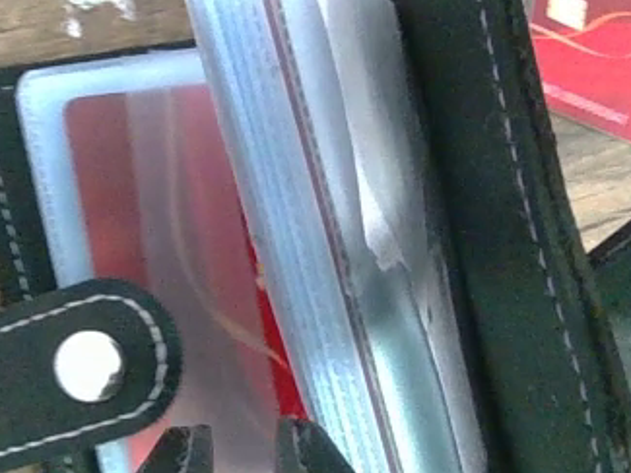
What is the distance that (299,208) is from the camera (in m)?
0.091

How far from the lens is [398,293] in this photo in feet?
0.310

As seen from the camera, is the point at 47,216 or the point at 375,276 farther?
the point at 47,216

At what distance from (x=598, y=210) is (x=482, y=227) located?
105mm

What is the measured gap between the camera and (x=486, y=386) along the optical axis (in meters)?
0.106

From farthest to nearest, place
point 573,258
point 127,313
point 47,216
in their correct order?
point 47,216
point 127,313
point 573,258

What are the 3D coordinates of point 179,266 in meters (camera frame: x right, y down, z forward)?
(-0.024, 0.005, 0.132)

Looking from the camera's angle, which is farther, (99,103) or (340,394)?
(99,103)

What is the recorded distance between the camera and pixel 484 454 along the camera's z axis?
103 millimetres

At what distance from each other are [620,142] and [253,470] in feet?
0.396

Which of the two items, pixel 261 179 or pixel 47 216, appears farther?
pixel 47 216

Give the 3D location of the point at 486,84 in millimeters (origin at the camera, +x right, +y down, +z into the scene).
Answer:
(18, -16, 82)

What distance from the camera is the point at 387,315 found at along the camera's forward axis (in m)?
0.094

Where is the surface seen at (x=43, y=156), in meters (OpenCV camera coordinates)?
(-0.046, -0.013, 0.124)

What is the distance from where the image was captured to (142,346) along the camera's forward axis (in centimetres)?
10.1

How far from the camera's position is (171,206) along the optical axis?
131 mm

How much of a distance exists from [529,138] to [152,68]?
0.076 metres

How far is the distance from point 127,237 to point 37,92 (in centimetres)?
2.9

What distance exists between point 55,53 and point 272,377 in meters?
0.071

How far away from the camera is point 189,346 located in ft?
0.432

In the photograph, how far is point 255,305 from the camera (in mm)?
138

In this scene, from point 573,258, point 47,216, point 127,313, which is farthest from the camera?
point 47,216
